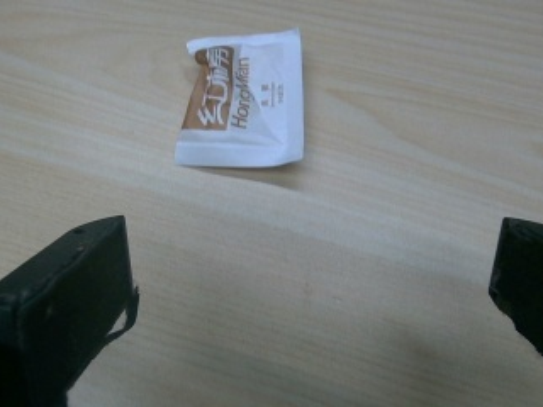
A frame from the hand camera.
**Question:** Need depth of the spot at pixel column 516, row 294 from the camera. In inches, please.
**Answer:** 3.1 in.

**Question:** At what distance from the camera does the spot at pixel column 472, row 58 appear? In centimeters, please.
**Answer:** 17.4 cm.

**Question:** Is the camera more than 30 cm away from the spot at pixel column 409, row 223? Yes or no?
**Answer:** No.

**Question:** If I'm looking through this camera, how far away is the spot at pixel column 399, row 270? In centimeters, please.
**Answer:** 12.7 cm.

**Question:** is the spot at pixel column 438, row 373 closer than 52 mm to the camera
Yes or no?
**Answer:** No.

